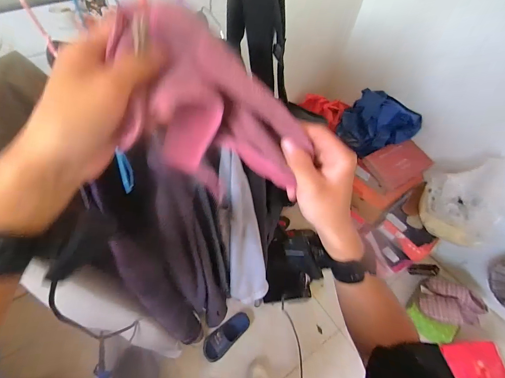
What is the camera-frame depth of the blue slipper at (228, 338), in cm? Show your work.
Opposite edges: (247, 313), (204, 356)
Physical size across the line of sight ≈ 29.9 cm
Size in pixels = √((247 - 204)² + (356 - 313)²) = 61 px
Focal length ≈ 260 px
Depth = focal length × physical size / size in pixels = 260 × 29.9 / 61 = 127.4 cm
